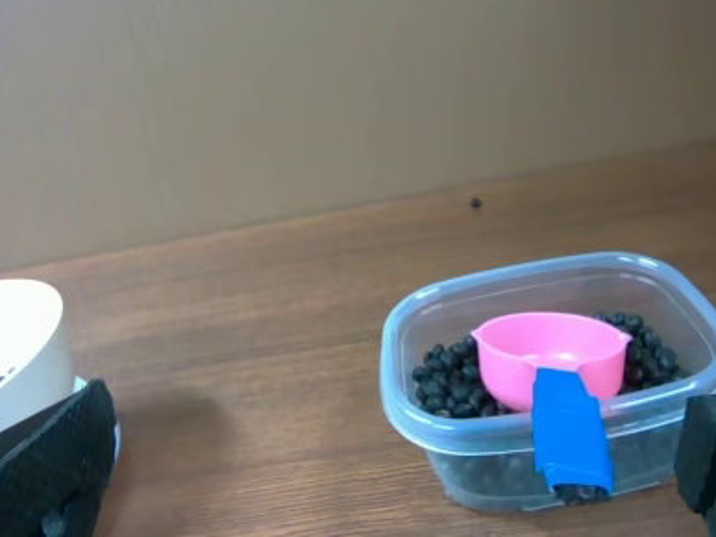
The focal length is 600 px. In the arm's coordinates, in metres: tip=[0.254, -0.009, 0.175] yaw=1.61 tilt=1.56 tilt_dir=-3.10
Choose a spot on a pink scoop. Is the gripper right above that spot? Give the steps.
Pink scoop: at (530, 341)
Going straight down, the gripper lands: below the picture
Error right in the picture ≈ 0.040 m
Error up in the picture ≈ 0.187 m
Picture right, in the arm's axes = (cos(yaw), sin(yaw)) = (cos(1.61), sin(1.61)) = (-0.039, 0.999)
Picture up, in the arm's axes = (-sin(yaw), cos(yaw)) = (-0.999, -0.039)
Move = error right × picture right + error up × picture up = 0.040 × (-0.039, 0.999) + 0.187 × (-0.999, -0.039) = (-0.188, 0.033) m
New position = tip + move = (0.254, -0.009) + (-0.188, 0.033) = (0.066, 0.024) m
Distance to move = √((-0.188)² + 0.033²) = 0.191 m
Lined up (within 0.02 m)? 0.191 ≥ 0.02, so no
